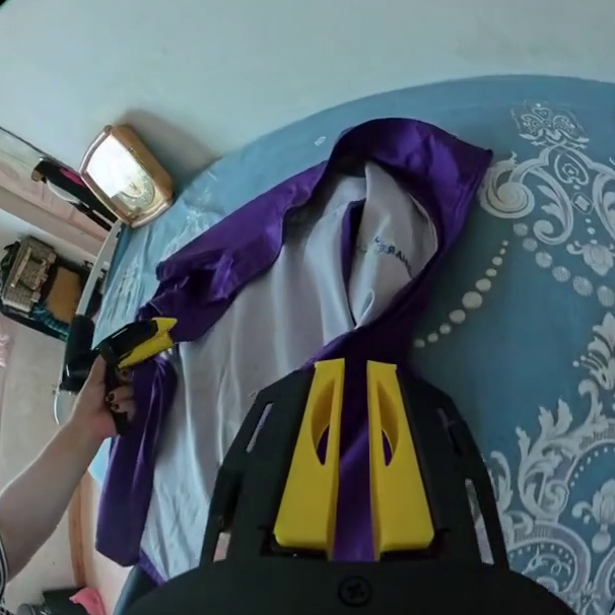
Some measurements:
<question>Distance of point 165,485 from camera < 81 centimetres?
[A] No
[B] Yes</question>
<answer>B</answer>
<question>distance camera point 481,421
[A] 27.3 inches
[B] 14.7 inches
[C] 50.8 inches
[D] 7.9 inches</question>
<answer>D</answer>
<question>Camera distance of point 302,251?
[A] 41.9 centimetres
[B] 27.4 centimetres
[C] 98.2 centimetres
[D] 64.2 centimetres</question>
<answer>A</answer>
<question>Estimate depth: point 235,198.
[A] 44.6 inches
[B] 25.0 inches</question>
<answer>B</answer>
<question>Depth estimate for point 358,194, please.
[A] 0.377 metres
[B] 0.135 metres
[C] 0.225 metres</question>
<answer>A</answer>
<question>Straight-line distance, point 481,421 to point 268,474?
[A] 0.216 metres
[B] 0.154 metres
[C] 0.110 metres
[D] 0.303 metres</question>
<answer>A</answer>
